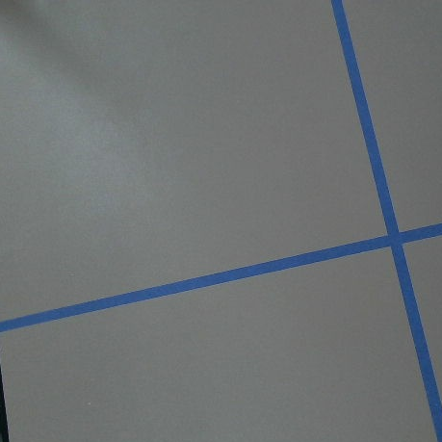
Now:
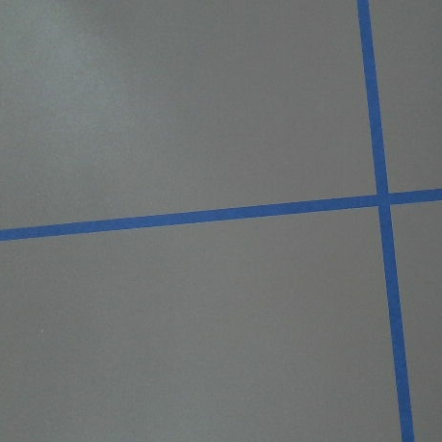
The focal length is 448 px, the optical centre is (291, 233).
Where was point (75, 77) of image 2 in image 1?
[94, 162]
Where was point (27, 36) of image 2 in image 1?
[47, 130]
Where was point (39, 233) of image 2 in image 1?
[77, 311]
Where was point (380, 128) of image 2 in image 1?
[382, 171]
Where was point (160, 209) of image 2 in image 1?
[185, 275]
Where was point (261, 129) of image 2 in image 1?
[269, 187]
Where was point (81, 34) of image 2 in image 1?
[95, 122]
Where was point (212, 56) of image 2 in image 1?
[215, 125]
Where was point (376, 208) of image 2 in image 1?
[388, 248]
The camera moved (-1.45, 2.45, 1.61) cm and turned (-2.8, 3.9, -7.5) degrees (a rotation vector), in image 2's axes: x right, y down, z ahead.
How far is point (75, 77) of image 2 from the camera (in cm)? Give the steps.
Match in image 1: (94, 162)
Lens distortion: small
Corrected for the turn = (94, 162) rotated by (2.8, -3.9, 7.5) degrees = (67, 108)
Parallax in y = 108 - 77 = 31 px
Pixels from centre = 108 - 233 = -125 px
Depth = (focal length * move down - pixels from centre * move ahead) / parallax = (448 * 2.45 - (-125) * 1.61) / 31 = (1097.6 - (-201.25)) / 31 = 1298.85 / 31 = 41.9 cm
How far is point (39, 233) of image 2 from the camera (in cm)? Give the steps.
Match in image 1: (77, 311)
Lens distortion: small
Corrected for the turn = (77, 311) rotated by (2.8, -3.9, 7.5) degrees = (32, 260)
Parallax in y = 260 - 233 = 27 px
Pixels from centre = 260 - 233 = 27 px
Depth = (focal length * move down - pixels from centre * move ahead) / parallax = (448 * 2.45 - 27 * 1.61) / 27 = (1097.6 - 43.47) / 27 = 1054.13 / 27 = 39.0 cm
